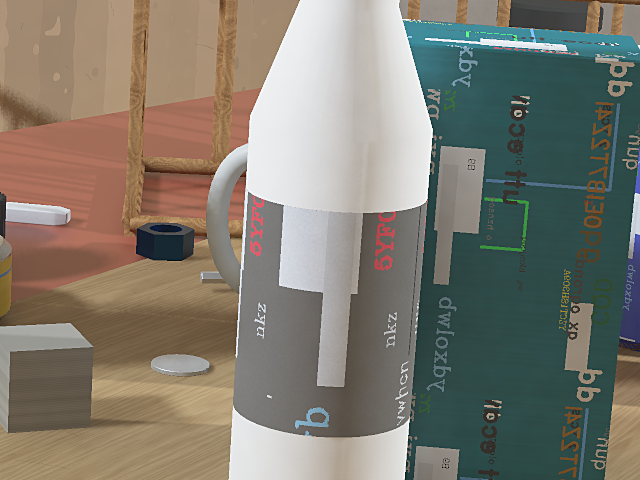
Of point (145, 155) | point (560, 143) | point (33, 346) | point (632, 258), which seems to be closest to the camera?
point (560, 143)

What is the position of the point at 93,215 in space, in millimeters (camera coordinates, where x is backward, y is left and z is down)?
(-1101, 124, -13)

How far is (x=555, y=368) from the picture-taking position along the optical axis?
2.297ft

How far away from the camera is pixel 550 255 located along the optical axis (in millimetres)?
691

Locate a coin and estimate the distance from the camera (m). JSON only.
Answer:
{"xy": [180, 365], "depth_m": 0.838}

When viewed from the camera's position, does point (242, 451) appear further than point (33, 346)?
No

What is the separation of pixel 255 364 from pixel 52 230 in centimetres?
42.7

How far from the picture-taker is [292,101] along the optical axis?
2.074 feet

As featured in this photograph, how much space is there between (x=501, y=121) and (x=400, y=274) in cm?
7.2

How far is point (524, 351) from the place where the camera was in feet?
2.295

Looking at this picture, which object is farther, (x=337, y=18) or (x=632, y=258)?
(x=632, y=258)

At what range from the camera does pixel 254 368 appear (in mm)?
655

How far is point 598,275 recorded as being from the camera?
69.1cm

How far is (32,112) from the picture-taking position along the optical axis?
1.457 m

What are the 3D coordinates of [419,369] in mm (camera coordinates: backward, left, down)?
(-704, -35, 46)

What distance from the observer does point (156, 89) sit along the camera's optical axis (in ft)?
5.162

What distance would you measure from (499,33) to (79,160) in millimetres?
564

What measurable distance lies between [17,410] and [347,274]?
174 mm
